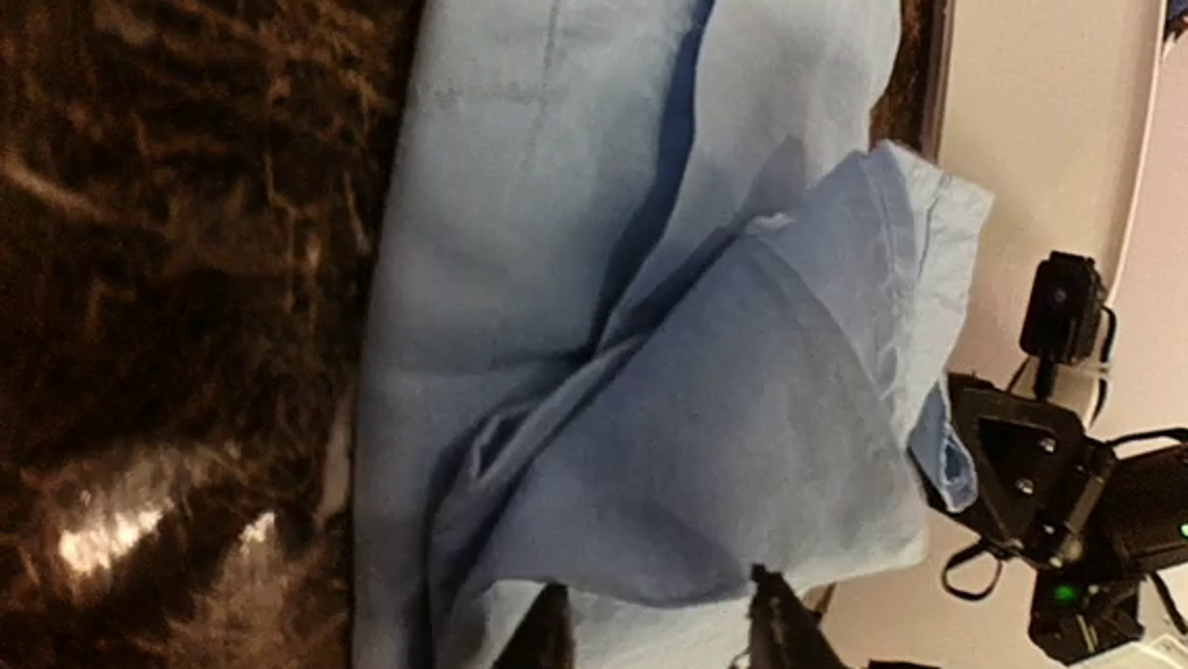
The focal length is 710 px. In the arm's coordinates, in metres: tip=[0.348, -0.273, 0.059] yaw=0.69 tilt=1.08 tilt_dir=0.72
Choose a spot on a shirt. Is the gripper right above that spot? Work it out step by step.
Shirt: at (624, 148)
Where the gripper would land: (483, 533)
Offset right in the picture ≈ 0.051 m
Offset up in the picture ≈ 0.050 m
Picture right, in the arm's axes = (cos(yaw), sin(yaw)) = (cos(0.69), sin(0.69)) = (0.771, 0.637)
Picture up, in the arm's axes = (-sin(yaw), cos(yaw)) = (-0.637, 0.771)
Move = offset right × picture right + offset up × picture up = 0.051 × (0.771, 0.637) + 0.050 × (-0.637, 0.771) = (0.007, 0.071) m
Goal = tip + move = (0.348, -0.273) + (0.007, 0.071) = (0.355, -0.202) m
Distance to move = √(0.007² + 0.071²) = 0.071 m
Lined up (within 0.02 m)? 0.071 ≥ 0.02, so no
